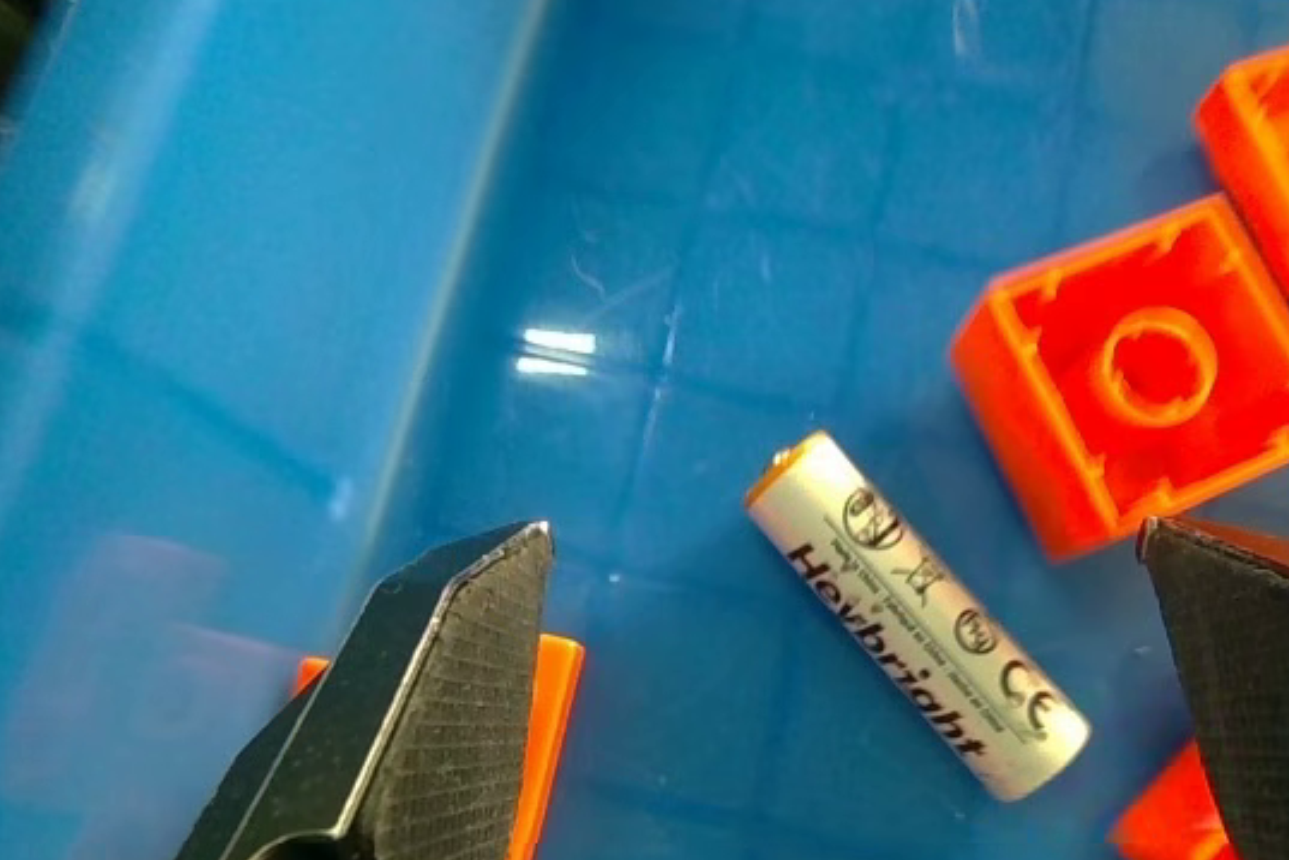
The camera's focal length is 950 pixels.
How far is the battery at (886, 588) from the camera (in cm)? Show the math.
Real size ≈ 5.4 cm
Endpoints: (773, 464), (1056, 775)
Size in the image = √((1056 - 773)² + (775 - 464)²) = 420 px
Distance from the camera = focal length · real size / size in the image = 950 · 5.4 / 420 = 12.2 cm
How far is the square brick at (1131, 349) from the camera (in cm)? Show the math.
Real size ≈ 3.5 cm
Endpoints: (1084, 249), (1202, 498)
Size in the image = √((1202 - 1084)² + (498 - 249)²) = 276 px
Distance from the camera = focal length · real size / size in the image = 950 · 3.5 / 276 = 12.0 cm
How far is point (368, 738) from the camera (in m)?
0.063
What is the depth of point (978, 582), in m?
0.137
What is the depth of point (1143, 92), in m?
0.152
